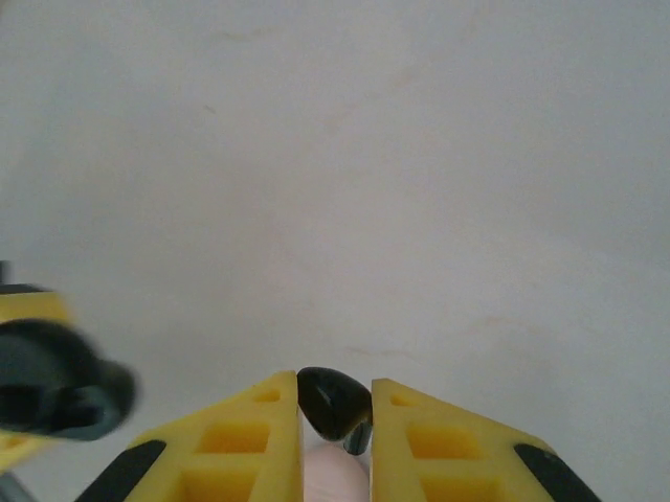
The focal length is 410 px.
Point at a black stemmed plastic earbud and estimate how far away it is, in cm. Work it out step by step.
Pixel: (336, 403)
Opposite edges: (319, 433), (350, 378)
Apparent size = sqrt((350 - 319)^2 + (433 - 378)^2) = 63 px
Real size: about 1.3 cm
Distance from the camera = focal length * real size / apparent size = 410 * 1.3 / 63 = 8.5 cm
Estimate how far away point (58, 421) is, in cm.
12.9
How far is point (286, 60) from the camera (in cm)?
31.6
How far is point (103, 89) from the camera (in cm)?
40.6
